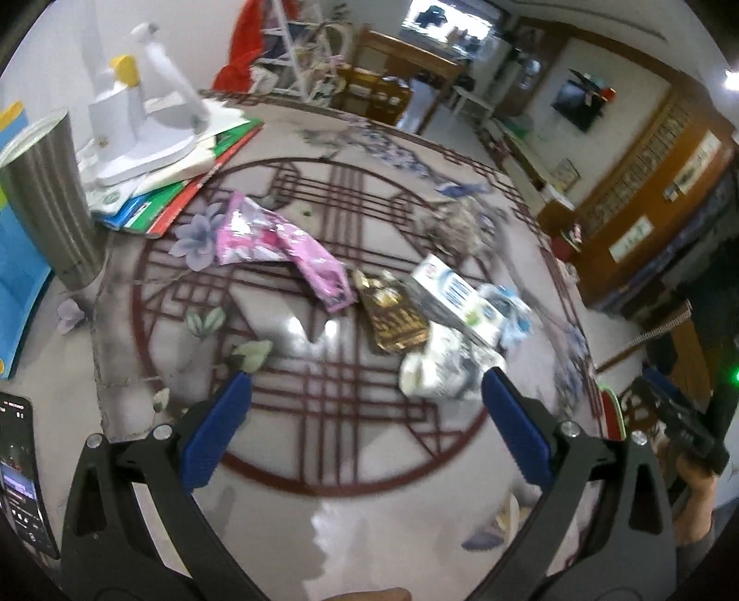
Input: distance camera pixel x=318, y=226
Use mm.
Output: 326 mm from the camera.
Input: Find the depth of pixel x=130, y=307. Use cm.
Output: Close to 19.6 cm.
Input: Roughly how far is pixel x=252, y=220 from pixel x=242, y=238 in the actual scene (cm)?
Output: Around 2.0 cm.
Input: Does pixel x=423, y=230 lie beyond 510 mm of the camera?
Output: No
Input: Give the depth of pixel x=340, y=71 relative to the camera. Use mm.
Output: It's 1392 mm away.
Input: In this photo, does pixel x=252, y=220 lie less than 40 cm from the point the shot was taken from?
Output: Yes
